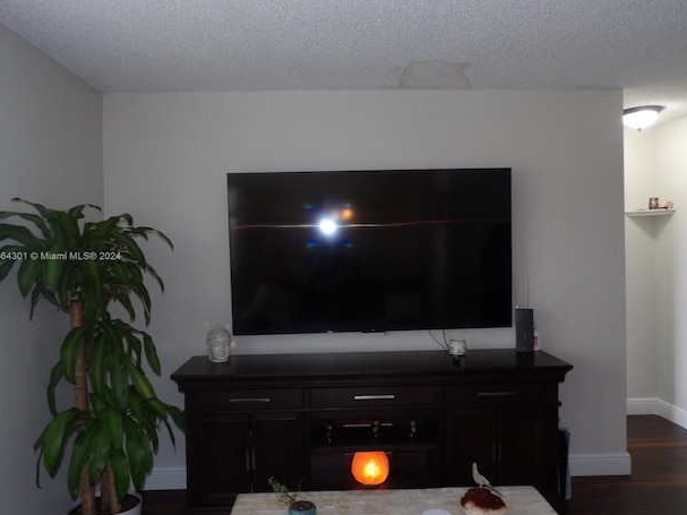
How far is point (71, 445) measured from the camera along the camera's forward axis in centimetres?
276

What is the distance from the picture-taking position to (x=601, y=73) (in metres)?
2.95

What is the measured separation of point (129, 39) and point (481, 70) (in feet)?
6.29

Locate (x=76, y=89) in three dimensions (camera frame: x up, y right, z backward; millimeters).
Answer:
(975, -1555, -2838)

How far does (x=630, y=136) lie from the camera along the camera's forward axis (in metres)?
4.30

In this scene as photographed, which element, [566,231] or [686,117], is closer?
[566,231]

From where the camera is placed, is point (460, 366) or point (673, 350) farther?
point (673, 350)

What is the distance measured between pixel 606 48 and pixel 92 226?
2.75 metres

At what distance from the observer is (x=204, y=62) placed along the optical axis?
2669mm

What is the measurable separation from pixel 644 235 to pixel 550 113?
1846 mm

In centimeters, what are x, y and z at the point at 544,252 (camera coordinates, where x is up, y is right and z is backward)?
(3, 133, -324)

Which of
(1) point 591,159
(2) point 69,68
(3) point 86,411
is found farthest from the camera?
(1) point 591,159

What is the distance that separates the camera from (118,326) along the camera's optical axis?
2255 millimetres

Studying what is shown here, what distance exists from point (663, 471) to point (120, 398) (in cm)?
339

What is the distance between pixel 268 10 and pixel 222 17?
22 centimetres

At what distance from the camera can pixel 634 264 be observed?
432cm

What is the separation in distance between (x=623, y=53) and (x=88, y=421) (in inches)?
128

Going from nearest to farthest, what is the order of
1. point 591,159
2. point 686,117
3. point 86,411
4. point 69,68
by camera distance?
point 86,411
point 69,68
point 591,159
point 686,117

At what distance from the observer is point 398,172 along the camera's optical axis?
3.07 metres

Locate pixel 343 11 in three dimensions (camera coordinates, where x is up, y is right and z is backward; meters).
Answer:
(1.07, 0.00, -2.14)

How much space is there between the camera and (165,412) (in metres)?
2.29

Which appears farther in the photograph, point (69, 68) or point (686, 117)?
point (686, 117)

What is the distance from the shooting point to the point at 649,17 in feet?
7.35
